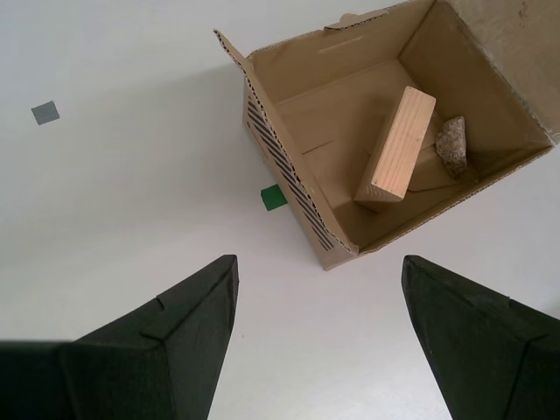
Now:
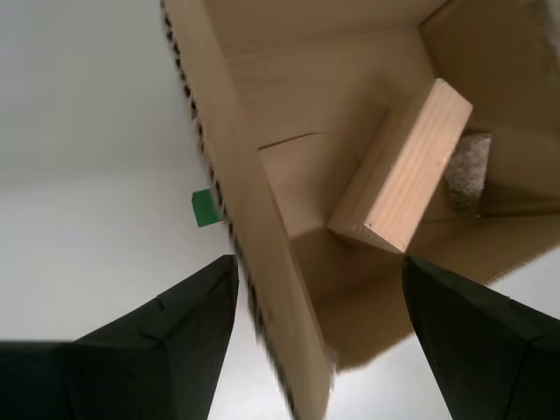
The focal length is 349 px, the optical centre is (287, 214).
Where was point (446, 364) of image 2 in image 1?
on the gripper
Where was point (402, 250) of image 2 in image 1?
[402, 197]
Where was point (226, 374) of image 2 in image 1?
[300, 312]
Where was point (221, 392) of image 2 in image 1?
[299, 324]
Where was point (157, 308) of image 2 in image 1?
on the gripper
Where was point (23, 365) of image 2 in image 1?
on the gripper
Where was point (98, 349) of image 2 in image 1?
on the gripper
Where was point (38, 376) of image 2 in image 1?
on the gripper
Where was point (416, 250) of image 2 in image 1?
[428, 211]
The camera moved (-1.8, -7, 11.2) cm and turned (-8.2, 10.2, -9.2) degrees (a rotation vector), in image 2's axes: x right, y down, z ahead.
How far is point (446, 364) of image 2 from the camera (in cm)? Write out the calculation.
Match in image 1: it moves with the camera, so can't triangulate
Depth ≈ 8.3 cm
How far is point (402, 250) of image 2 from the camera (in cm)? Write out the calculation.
Match in image 1: (402, 197)
Lens distortion: small
Without the rotation = (402, 197) rotated by (8.2, -10.2, 9.2) degrees = (343, 161)
Disparity in y = 161 - 250 = -89 px
Pixels from centre = 161 - 214 = -53 px
Depth = (focal length · move down - pixels from centre · move ahead) / disparity = (349 · (-7) - (-53) · 11.2) / (-89) = (-2443 - (-593.6)) / (-89) = -1849.4 / (-89) = 20.8 cm
